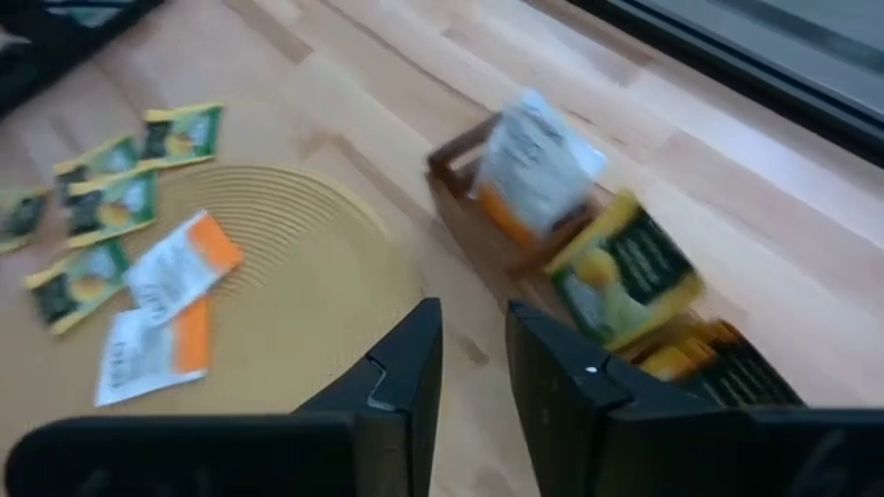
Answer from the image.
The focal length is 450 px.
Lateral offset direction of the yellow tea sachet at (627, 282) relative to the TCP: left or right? Right
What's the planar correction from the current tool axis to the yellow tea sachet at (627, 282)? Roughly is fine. Right 9 cm and down 5 cm
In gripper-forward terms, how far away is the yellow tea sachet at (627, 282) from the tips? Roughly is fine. About 12 cm
